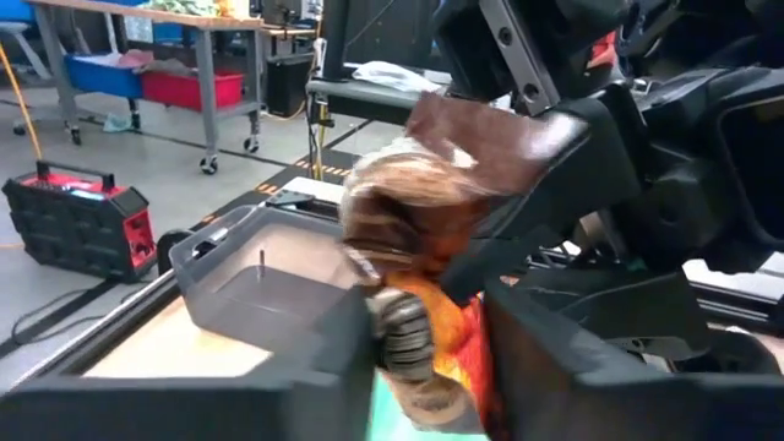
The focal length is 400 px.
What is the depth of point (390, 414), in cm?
27.9
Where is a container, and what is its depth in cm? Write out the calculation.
Pixel: (96, 77)
Edges: (101, 92), (106, 56)
Size in pixels = √((106 − 101)² + (92 − 56)²) = 36 px
Real size ≈ 25.9 cm
Distance from the camera = focal length × real size ÷ size in pixels = 400 × 25.9 ÷ 36 = 287.8 cm
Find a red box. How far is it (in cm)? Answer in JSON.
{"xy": [167, 90], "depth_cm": 275.0}
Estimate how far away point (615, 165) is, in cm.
10.9
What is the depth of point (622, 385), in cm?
5.1
